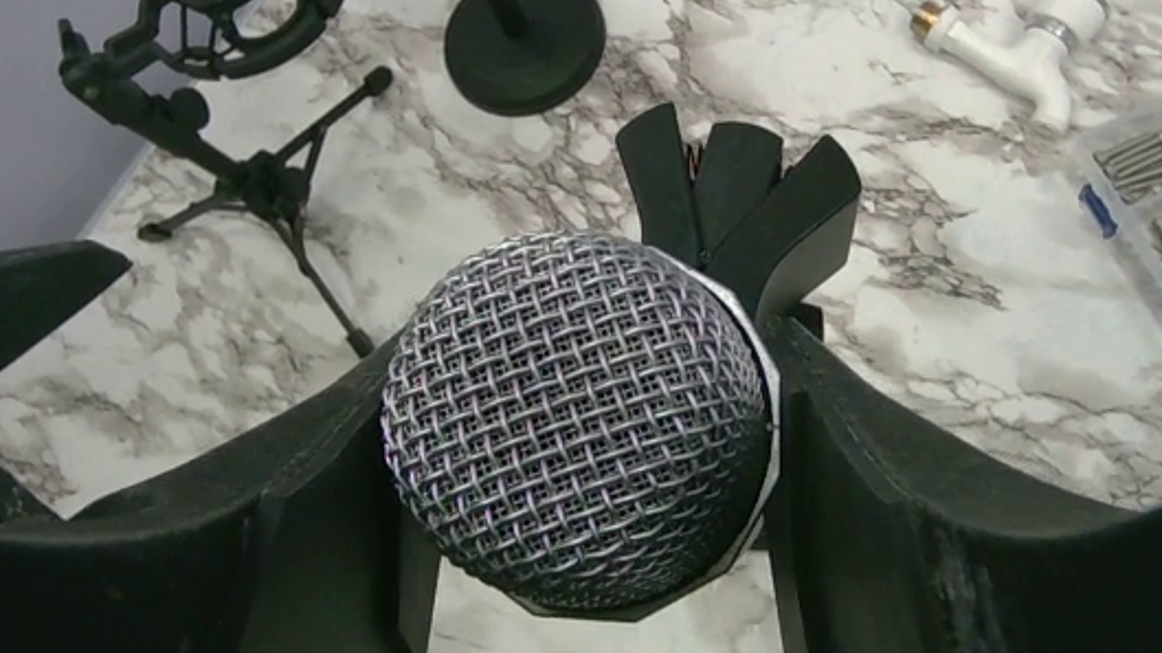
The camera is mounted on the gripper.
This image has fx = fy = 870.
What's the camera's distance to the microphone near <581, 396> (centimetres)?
9.3 cm.
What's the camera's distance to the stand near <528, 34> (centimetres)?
56.2 cm.
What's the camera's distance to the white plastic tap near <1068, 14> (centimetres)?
48.3 cm.
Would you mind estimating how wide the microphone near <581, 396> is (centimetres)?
Somewhere near 4.7 cm.
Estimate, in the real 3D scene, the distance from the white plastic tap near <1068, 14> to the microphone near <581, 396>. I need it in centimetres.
Around 48.1 cm, point to point.
